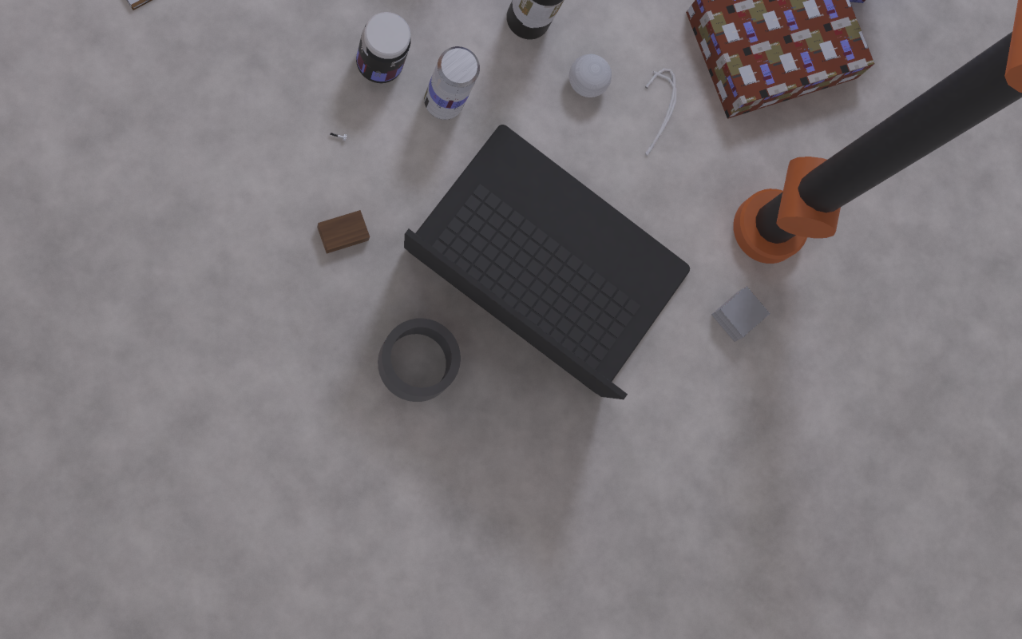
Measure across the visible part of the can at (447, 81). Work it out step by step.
Actual size ≈ 5.0 cm
Edges: (433, 75), (470, 91)
Size in pixels = √((470 − 433)² + (91 − 75)²) = 40 px
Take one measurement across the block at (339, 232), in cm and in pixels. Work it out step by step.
Actual size ≈ 5.7 cm
Edges: (321, 238), (365, 225)
Size in pixels = √((365 − 321)² + (238 − 225)²) = 46 px
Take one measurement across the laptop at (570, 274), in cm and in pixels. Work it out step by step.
Actual size ≈ 31.6 cm
Edges: (453, 185), (646, 332)
Size in pixels = √((646 − 453)² + (332 − 185)²) = 243 px
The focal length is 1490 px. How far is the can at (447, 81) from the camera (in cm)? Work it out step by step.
Depth = focal length × actual size / size in pixels = 1490 × 5.0 / 40 = 186.2 cm
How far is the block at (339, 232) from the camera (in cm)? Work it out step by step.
Depth = focal length × actual size / size in pixels = 1490 × 5.7 / 46 = 184.6 cm
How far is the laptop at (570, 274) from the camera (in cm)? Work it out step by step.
Depth = focal length × actual size / size in pixels = 1490 × 31.6 / 243 = 193.8 cm
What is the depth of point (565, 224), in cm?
194.5
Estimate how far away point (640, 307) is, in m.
1.944
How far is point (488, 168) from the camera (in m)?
1.940
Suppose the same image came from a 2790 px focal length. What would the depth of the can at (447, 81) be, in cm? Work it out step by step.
Depth = focal length × actual size / size in pixels = 2790 × 5.0 / 40 = 348.8 cm
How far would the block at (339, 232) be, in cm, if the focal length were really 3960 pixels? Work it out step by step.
Depth = focal length × actual size / size in pixels = 3960 × 5.7 / 46 = 490.7 cm
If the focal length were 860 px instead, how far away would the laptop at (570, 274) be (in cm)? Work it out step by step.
Depth = focal length × actual size / size in pixels = 860 × 31.6 / 243 = 111.8 cm
